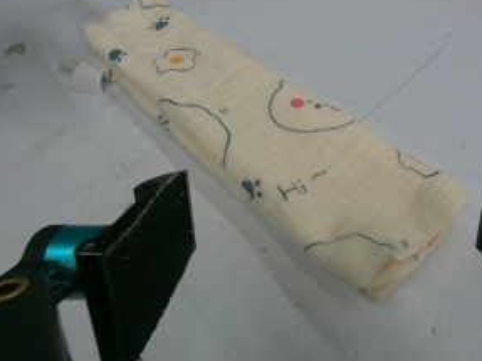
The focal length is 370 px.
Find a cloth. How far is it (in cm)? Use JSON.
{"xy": [360, 204], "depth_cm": 16.4}
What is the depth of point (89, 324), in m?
0.167
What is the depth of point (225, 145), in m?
0.189
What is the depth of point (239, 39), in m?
0.286
